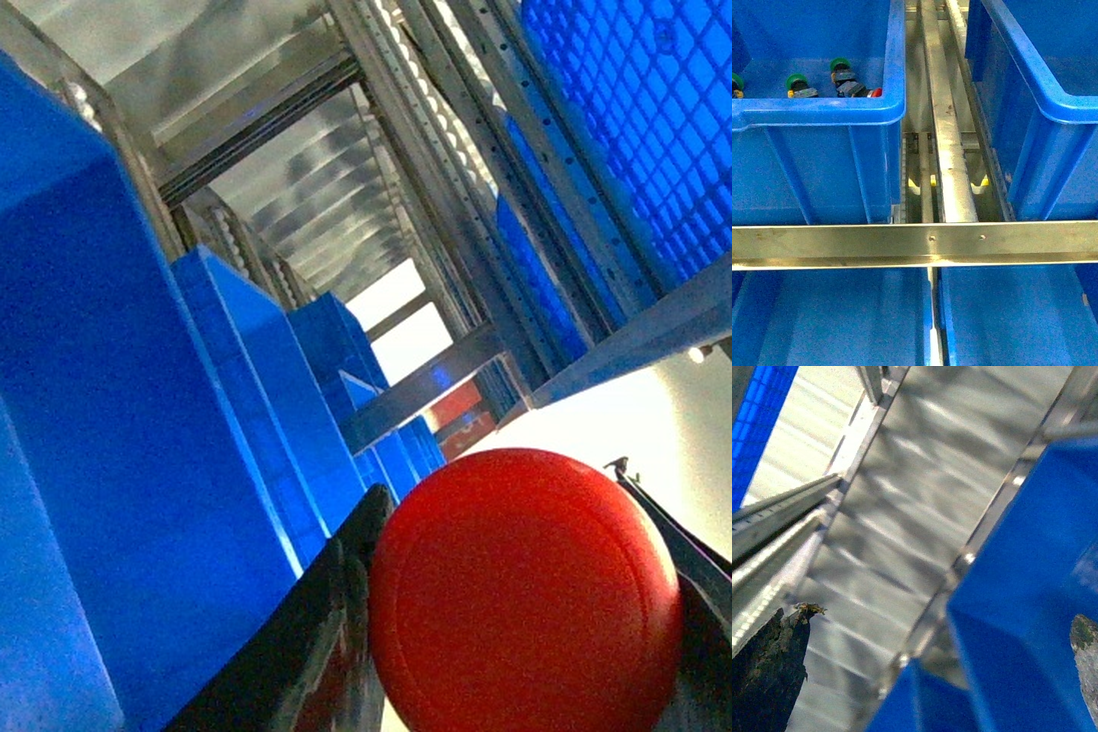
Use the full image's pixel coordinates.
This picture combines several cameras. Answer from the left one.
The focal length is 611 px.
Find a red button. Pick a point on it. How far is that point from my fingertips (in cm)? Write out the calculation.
Where the fingertips would meet: at (490, 502), depth: about 10.2 cm
Red button: at (526, 588), depth: about 7.0 cm
Ahead = object depth - fingertip depth = 7.0 - 10.2 = -3.2 cm
Right of the fingertips: about 0.1 cm
Down from the fingertips: about 0.3 cm
Total distance = sqrt(ahead^2 + right^2 + down^2) = sqrt((-3.2)^2 + 0.1^2 + 0.3^2) = 3.2 cm
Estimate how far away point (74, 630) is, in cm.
40.9
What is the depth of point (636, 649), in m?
0.069
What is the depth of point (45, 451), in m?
0.431
